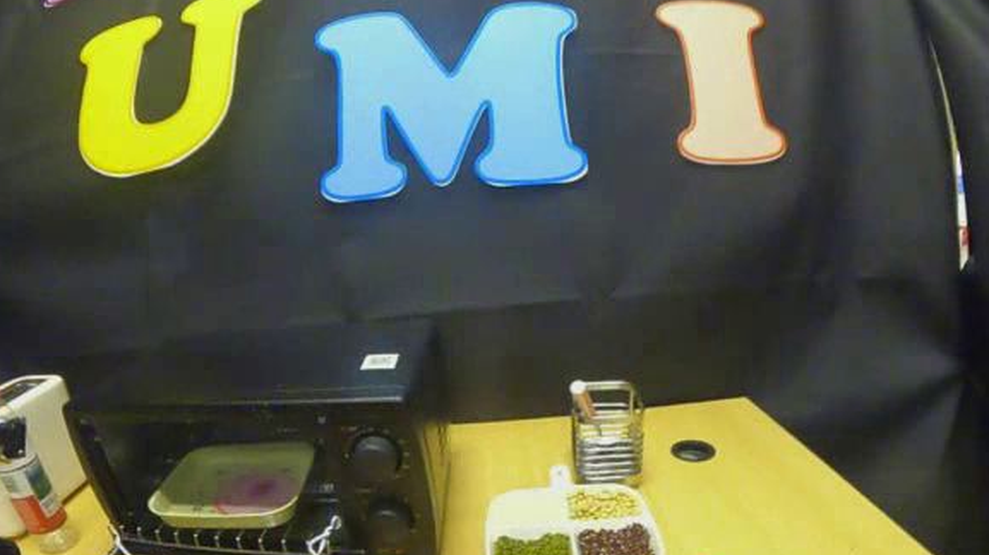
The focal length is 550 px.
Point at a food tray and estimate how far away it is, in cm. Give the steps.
Pixel: (528, 511)
Endpoints: (485, 531), (653, 521)
Apparent size = √((653 - 485)² + (531 - 521)²) = 168 px
Real size ≈ 16.0 cm
Distance = focal length · real size / apparent size = 550 · 16.0 / 168 = 52.4 cm
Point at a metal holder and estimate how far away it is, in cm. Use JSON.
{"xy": [605, 434], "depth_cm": 58.3}
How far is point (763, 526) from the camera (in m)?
0.48
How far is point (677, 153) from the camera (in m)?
0.67
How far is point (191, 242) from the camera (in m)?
0.64
